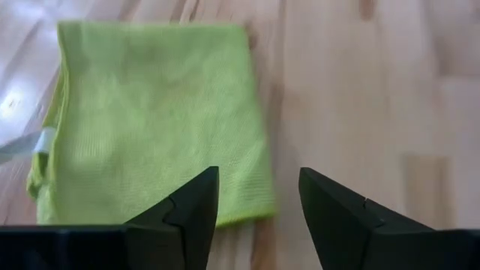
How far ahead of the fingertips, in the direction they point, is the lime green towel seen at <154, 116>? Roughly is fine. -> 3 inches from the fingertips.
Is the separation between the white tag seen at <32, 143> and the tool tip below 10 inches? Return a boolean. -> true
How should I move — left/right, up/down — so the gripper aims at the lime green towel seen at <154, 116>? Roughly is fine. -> Slide 3 inches left and 0 inches up.
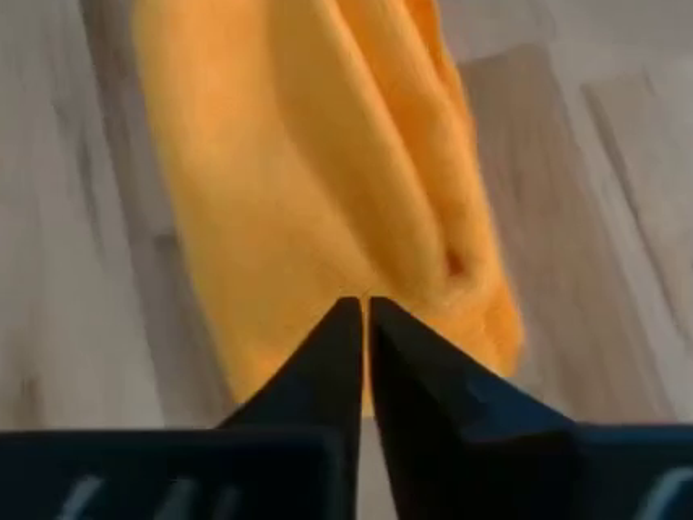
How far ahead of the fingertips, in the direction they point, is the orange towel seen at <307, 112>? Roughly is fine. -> 4 inches from the fingertips.
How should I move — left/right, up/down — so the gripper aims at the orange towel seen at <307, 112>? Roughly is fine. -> Slide 1 inch left and 1 inch up.
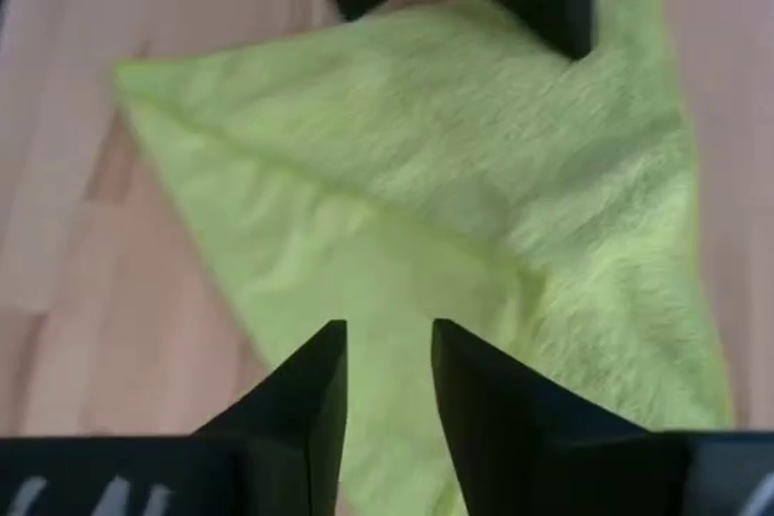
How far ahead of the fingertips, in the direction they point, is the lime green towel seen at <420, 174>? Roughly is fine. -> 5 inches from the fingertips.
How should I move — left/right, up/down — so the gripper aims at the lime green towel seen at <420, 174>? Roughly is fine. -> Slide 1 inch right and 1 inch up.
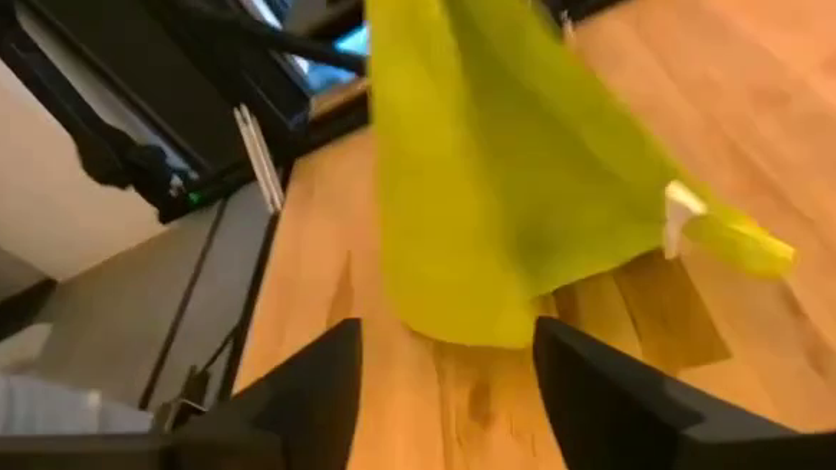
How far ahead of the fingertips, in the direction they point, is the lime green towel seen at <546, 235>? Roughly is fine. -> 8 inches from the fingertips.
